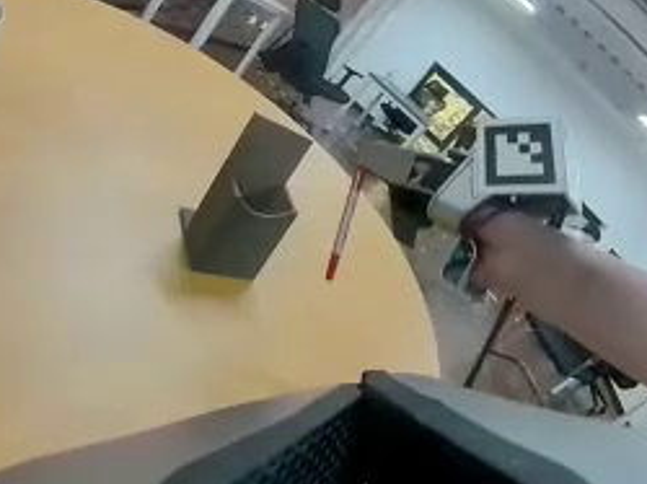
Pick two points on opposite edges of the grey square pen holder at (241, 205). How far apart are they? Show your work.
Actual size ≈ 9.1 cm
Edge pixels: (213, 179), (288, 229)
Size in pixels = √((288 - 213)² + (229 - 179)²) = 90 px
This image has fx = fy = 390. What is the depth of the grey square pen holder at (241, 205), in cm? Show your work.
Depth = focal length × actual size / size in pixels = 390 × 9.1 / 90 = 39.4 cm
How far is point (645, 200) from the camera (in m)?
3.922
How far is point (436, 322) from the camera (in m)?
2.347
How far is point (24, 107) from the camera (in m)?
0.349
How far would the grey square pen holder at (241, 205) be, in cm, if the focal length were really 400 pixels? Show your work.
Depth = focal length × actual size / size in pixels = 400 × 9.1 / 90 = 40.4 cm
